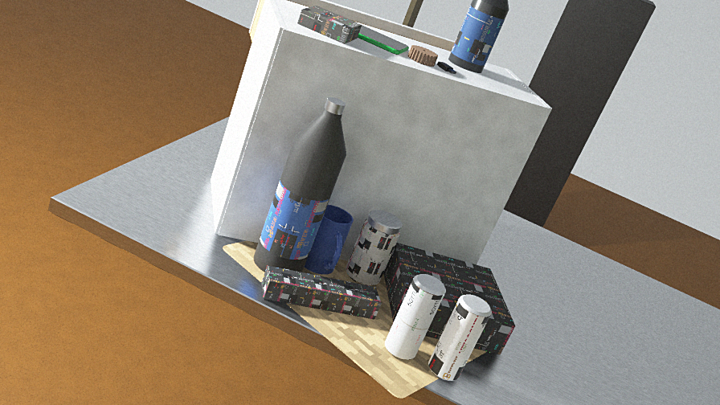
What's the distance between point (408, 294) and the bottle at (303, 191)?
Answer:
Around 0.23 m.
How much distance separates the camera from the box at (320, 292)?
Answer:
Around 1.25 m.
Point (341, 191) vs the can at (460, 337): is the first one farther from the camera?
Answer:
Yep.
